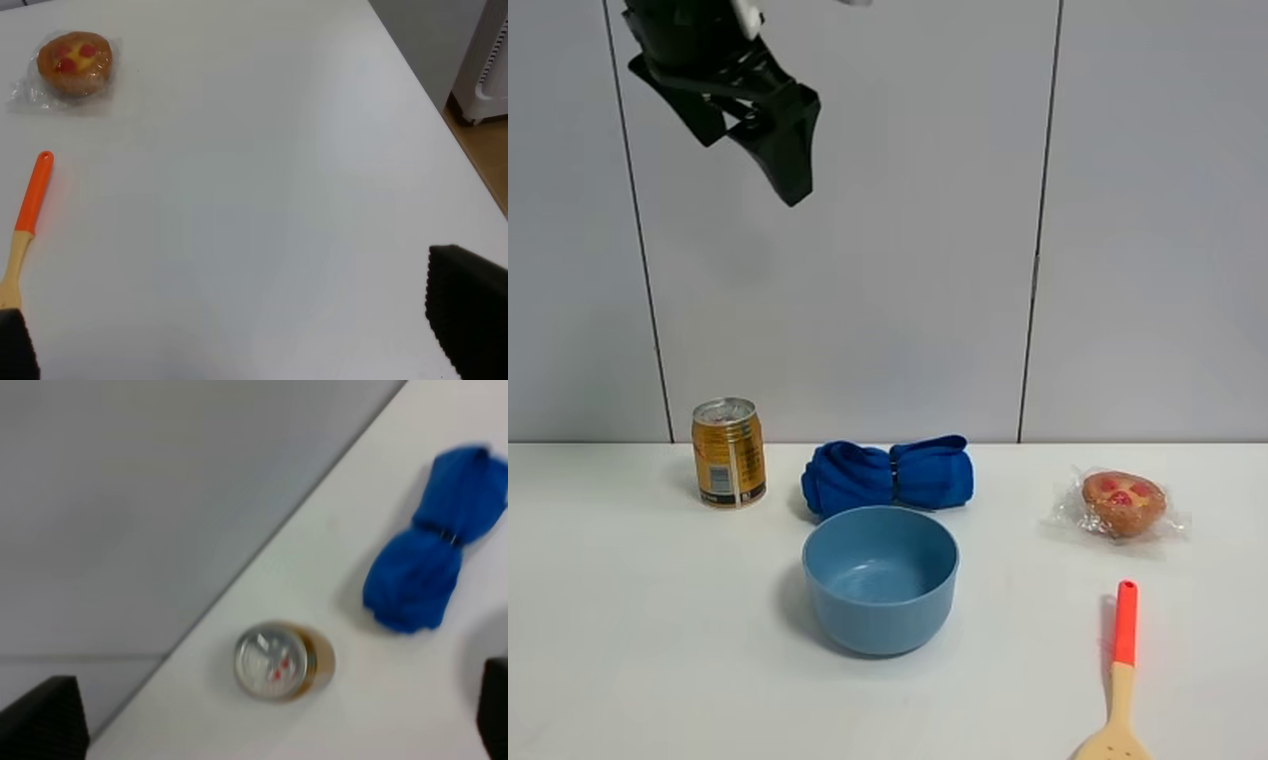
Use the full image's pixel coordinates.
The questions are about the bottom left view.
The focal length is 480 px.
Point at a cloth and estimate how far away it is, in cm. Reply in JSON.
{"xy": [433, 570], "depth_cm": 35.3}
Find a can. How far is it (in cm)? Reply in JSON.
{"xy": [281, 660], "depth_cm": 36.4}
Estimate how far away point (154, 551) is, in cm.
33.5
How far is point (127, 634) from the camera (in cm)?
38.0
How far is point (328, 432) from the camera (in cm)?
39.3
